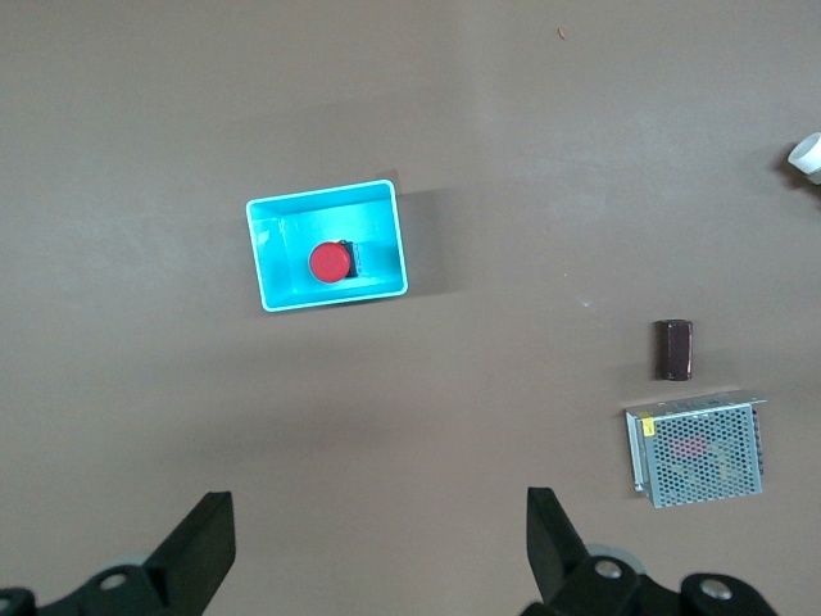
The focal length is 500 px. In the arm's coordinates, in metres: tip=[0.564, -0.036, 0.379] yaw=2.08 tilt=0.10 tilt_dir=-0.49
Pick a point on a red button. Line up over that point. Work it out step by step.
Red button: at (329, 257)
Going straight down, the gripper lands at: (436, 318)
Gap right in the image: about -0.095 m
Gap up in the image: about 0.072 m
Image right, in the arm's axes = (cos(yaw), sin(yaw)) = (cos(2.08), sin(2.08)) = (-0.487, 0.873)
Image up, in the arm's axes = (-sin(yaw), cos(yaw)) = (-0.873, -0.487)
Move = gap right * image right + gap up * image up = -0.095 * (-0.487, 0.873) + 0.072 * (-0.873, -0.487) = (-0.017, -0.118) m
New position = tip + move = (0.564, -0.036) + (-0.017, -0.118) = (0.547, -0.154) m
Distance to move = sqrt((-0.017)^2 + (-0.118)^2) = 0.119 m
Lined up before moving (within 0.02 m)? 0.119 >= 0.02, so no
